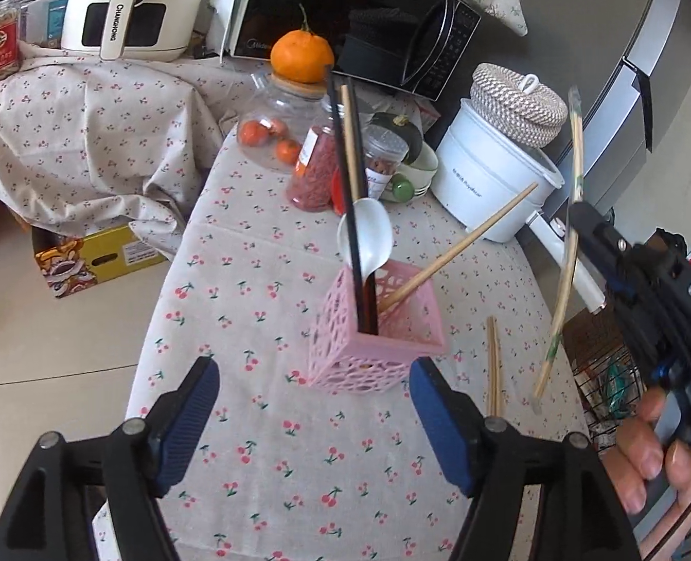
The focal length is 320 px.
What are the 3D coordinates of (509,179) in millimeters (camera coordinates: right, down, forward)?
(257, -154, 428)

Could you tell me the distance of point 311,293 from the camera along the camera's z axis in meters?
0.32

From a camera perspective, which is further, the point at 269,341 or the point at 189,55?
the point at 189,55

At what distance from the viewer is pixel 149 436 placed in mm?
63

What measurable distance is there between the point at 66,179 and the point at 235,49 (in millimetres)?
337

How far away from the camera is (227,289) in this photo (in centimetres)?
27.7

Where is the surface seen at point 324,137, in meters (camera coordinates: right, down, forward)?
(-0.020, -0.152, 0.313)

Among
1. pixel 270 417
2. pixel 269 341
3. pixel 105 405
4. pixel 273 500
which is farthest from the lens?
pixel 105 405

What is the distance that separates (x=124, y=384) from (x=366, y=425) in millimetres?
440

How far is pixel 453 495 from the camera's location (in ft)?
0.77

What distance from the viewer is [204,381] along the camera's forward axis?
9.6cm

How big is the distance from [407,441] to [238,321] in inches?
7.39

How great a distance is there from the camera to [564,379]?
40.2cm

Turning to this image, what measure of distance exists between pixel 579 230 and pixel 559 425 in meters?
0.35

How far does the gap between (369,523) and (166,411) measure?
0.21 meters

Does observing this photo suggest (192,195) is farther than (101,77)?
Yes

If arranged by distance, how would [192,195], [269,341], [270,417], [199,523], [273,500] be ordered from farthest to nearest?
[192,195] > [269,341] > [270,417] > [273,500] > [199,523]

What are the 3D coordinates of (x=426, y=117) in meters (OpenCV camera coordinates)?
(0.215, -0.411, 0.712)

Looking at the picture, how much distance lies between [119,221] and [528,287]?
75.2 cm

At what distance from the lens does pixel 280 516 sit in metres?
0.18

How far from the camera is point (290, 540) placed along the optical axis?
16.9 cm

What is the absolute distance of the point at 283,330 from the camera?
27.9 cm

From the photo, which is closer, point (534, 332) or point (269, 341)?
point (269, 341)
